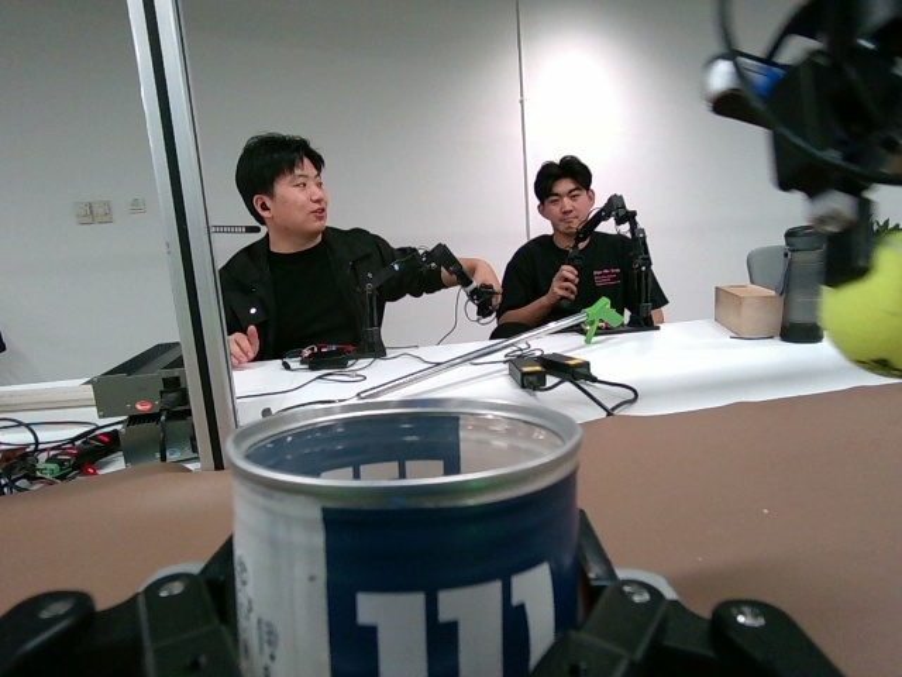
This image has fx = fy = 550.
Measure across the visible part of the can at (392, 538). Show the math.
True size ≈ 7.0 cm
Edge pixels: (234, 538), (577, 538)
Apparent size = 577 - 234 = 343 px
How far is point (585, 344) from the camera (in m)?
1.23
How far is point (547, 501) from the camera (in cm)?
10.7
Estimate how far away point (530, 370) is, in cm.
93.9
